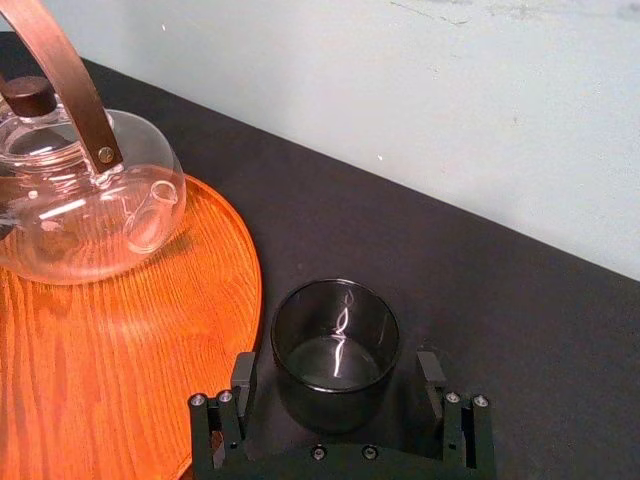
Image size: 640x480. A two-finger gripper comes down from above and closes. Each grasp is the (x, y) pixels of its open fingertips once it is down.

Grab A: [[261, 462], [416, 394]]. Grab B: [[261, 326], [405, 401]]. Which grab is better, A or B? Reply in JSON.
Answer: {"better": "B", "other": "slips"}

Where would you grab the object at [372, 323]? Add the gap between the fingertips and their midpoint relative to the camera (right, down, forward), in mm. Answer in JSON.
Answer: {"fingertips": [[252, 344], [415, 360]], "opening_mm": 88, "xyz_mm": [6, 58, 213]}

